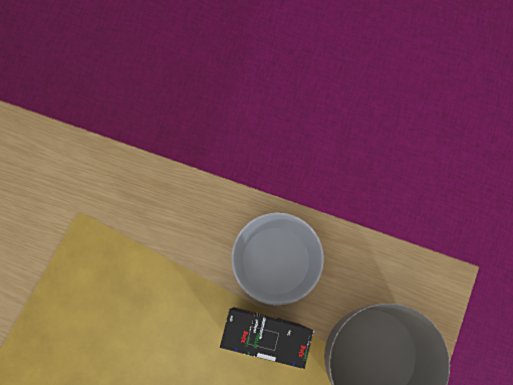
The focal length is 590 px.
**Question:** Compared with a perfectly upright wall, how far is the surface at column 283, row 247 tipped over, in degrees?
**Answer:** approx. 90°

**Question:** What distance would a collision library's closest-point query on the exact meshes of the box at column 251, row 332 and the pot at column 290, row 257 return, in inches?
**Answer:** approx. 0.7 inches

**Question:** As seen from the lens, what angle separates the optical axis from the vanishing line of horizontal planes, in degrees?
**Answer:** approx. 80°

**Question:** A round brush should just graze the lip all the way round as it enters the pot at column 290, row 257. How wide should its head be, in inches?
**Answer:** approx. 5.4 inches

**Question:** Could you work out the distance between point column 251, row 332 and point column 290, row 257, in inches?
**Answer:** approx. 10.3 inches

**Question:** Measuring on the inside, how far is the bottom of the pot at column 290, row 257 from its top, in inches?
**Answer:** approx. 2.3 inches

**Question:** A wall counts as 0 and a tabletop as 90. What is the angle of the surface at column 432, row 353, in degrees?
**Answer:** approx. 4°

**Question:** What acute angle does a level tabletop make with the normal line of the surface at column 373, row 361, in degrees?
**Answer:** approx. 90°

